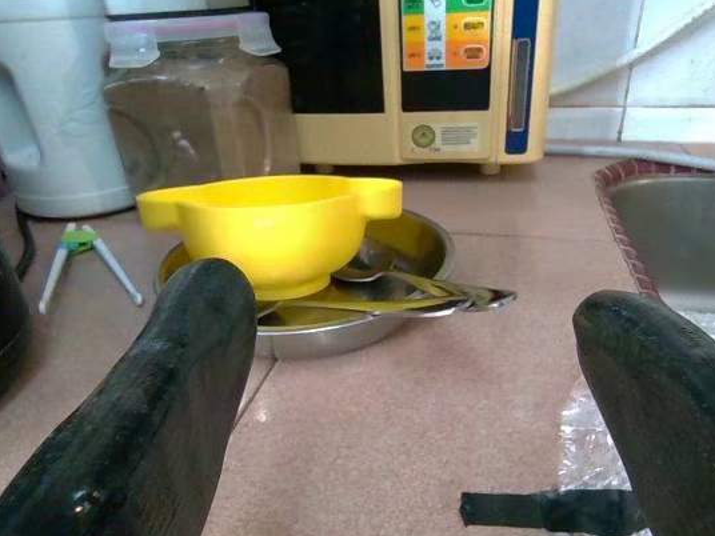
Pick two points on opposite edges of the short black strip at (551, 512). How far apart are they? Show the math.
True span ≈ 1.4 cm
Opposite edges: (551, 531), (553, 489)
Span in the image = √((553 − 551)² + (531 − 489)²) = 42 px
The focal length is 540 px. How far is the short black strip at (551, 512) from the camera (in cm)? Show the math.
Depth = focal length × true span / span in the image = 540 × 1.4 / 42 = 18.0 cm
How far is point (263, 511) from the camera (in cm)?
19.0
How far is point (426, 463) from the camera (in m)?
0.204
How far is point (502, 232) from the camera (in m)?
0.383
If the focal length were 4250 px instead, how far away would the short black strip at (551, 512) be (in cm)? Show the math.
Depth = focal length × true span / span in the image = 4250 × 1.4 / 42 = 141.7 cm
